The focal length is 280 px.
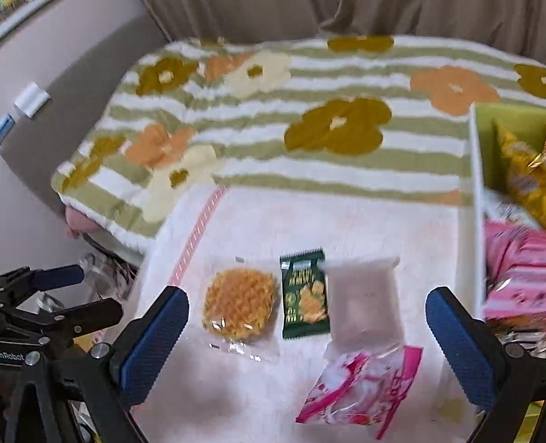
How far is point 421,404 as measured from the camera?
195mm

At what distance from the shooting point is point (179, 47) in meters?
1.18

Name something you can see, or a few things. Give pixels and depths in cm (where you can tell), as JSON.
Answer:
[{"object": "pink-and-white packet", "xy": [363, 387], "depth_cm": 18.4}, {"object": "large pink striped bag", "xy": [543, 282]}, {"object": "pale translucent pouch", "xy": [364, 300], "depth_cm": 24.4}, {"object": "round waffle snack", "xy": [239, 305], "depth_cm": 27.6}, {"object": "dark green packet", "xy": [304, 293], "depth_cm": 29.3}, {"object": "yellow bag", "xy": [530, 181], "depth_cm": 17.2}]

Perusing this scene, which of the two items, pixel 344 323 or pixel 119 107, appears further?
pixel 119 107

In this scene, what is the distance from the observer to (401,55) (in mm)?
801

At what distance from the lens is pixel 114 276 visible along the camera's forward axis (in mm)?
1215

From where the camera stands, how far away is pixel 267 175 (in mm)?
648

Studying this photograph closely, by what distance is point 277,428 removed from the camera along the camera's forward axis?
226 mm

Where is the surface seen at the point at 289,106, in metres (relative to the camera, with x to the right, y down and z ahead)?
(0.045, -0.353, 0.813)

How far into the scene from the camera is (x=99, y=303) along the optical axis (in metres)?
0.15

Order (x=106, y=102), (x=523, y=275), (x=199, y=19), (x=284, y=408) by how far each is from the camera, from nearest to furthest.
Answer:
(x=523, y=275) < (x=284, y=408) < (x=106, y=102) < (x=199, y=19)

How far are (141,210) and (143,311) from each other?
44.9 centimetres

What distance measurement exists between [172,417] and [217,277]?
18.7cm

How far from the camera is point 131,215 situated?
28.81 inches

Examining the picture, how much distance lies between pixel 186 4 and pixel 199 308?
156.0cm

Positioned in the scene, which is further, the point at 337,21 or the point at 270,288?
the point at 337,21

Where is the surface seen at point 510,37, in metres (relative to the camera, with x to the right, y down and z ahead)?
(1.024, -0.818, 0.685)

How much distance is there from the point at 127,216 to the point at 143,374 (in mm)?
763
